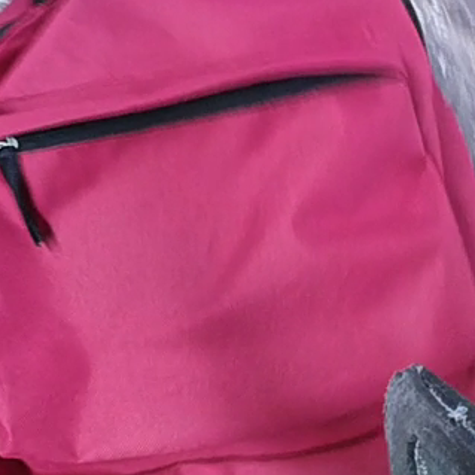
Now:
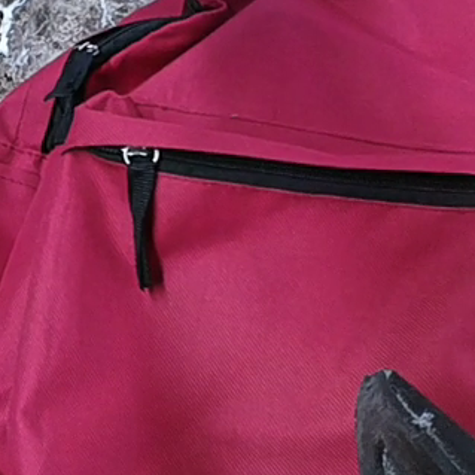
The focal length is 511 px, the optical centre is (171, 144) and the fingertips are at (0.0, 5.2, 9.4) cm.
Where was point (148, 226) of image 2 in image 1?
[26, 197]
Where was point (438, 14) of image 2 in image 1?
out of view
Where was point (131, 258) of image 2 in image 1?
[23, 225]
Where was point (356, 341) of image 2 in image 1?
[218, 235]
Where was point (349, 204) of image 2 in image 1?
[178, 130]
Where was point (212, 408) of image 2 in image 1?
[123, 321]
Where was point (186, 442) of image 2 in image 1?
[113, 354]
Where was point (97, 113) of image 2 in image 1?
out of view
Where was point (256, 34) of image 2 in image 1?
[87, 10]
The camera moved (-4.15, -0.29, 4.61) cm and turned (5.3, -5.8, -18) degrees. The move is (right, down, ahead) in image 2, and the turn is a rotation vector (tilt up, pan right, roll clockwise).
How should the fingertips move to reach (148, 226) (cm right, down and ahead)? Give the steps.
Match in image 1: (26, 197)
Lens distortion: small
Corrected for the turn = (26, 197) rotated by (-5.3, 5.8, 18) degrees = (62, 204)
Shift in x = 62 - 148 = -86 px
Pixels from centre = 62 - 171 = -109 px
Depth = (focal length × move right - pixels from centre × move ahead) / shift = (511 × (-4.15) - (-109) × 4.61) / (-86) = (-2120.65 - (-502.49)) / (-86) = -1618.16 / (-86) = 18.8 cm
Right of the camera = (x - centre x) × depth / focal length = (148 - 171) × 18.8 / 511 = -0.8 cm
Down from the camera = (y - centre y) × depth / focal length = (226 - 144) × 18.8 / 511 = 3.0 cm
From the fingertips = (right, down, depth) - fingertips = (-0.8, 3.0, 18.8) - (0.0, 5.2, 9.4) = (-0.8, -2.2, 9.4) cm
Would closing now pinch that exact spot? no
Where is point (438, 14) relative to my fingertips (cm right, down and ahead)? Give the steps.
Match in image 1: out of view, so can't triangulate
Depth ≈ 26.5 cm
Right of the camera ≈ 15.7 cm
Down from the camera ≈ -7.6 cm
From the fingertips = (right, down, depth) - fingertips = (15.7, -7.6, 26.5) - (0.0, 5.2, 9.4) = (15.7, -12.8, 17.1) cm
Would closing now pinch that exact spot? no
